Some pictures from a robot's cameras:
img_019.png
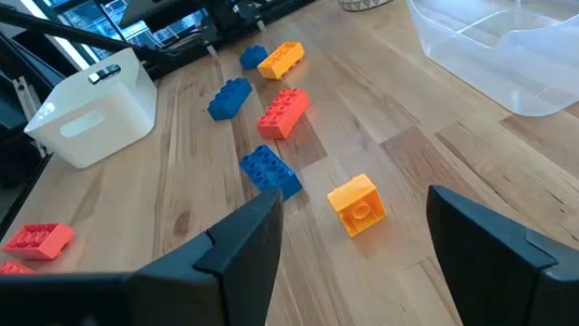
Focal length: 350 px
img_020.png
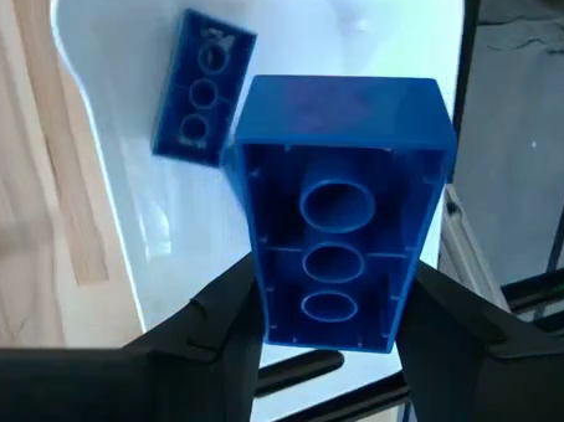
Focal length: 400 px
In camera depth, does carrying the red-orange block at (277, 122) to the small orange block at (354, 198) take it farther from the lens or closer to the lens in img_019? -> closer
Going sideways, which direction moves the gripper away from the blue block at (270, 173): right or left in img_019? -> right
